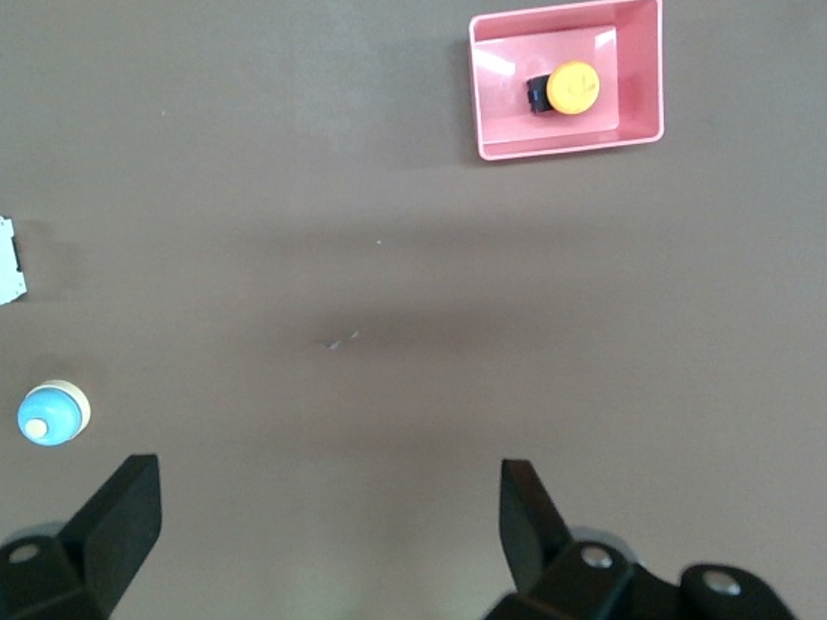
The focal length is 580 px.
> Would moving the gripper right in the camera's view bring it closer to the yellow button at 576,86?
yes
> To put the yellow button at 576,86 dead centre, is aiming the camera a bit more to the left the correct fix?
no
